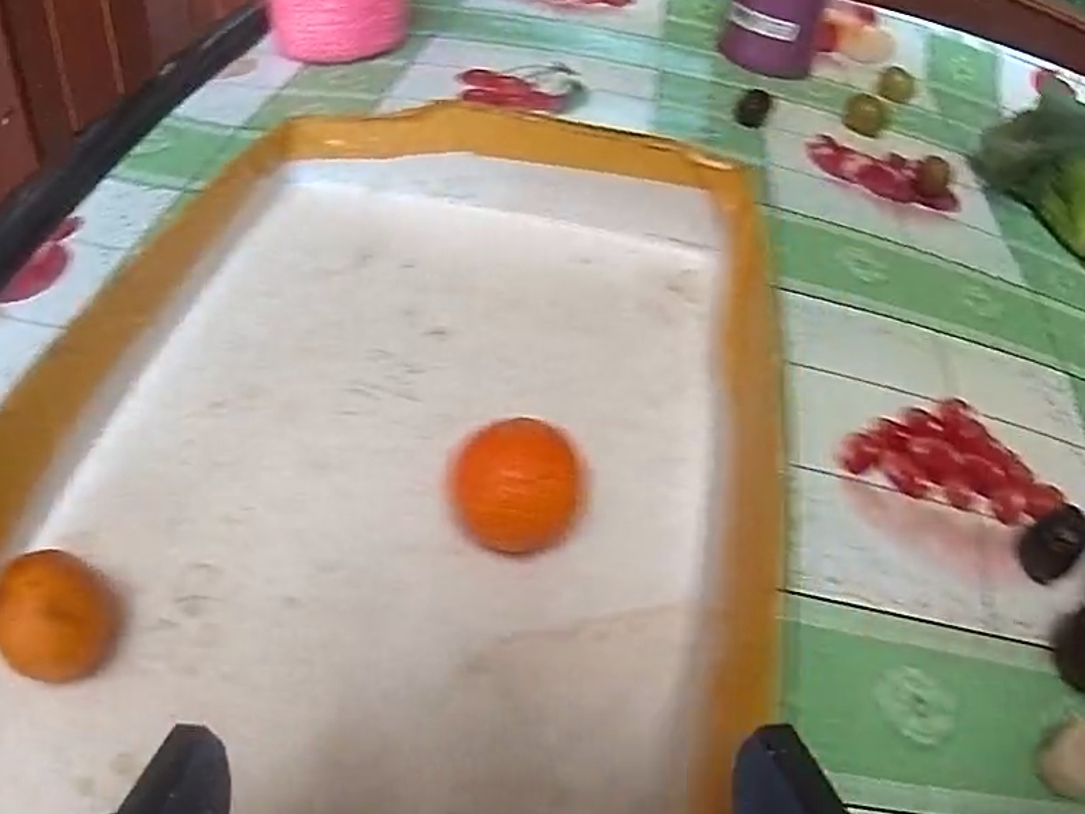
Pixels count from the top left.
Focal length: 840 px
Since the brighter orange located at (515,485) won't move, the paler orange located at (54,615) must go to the right in the image to meet it.
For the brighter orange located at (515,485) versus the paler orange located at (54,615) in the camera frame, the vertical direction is up.
